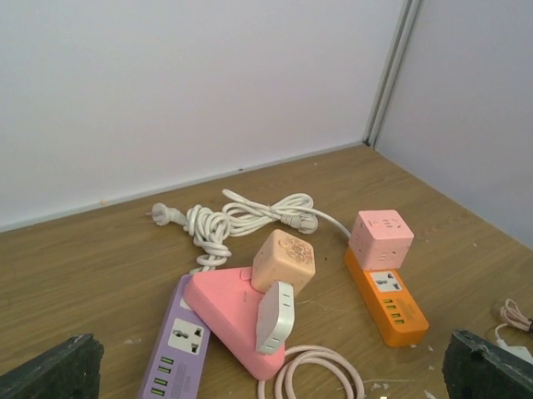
If the image were mirrored left-to-right, which side would the pink cube socket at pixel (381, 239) be on relative to the white adapter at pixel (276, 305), left or right?
Options: right | left
Answer: left
With pixel x increasing to the right, is the orange power strip's x-coordinate minus the image centre's x positive or negative?
Options: positive | negative
Answer: positive
If the arm is centered on the pink cube socket and needs to be centered on the white adapter, does it move right or left in the camera view?
Options: left | right
Answer: left
Would pulling the tan cube at pixel (284, 259) toward the orange power strip mean dragging it to the right in the image?
Options: no | yes
Answer: yes
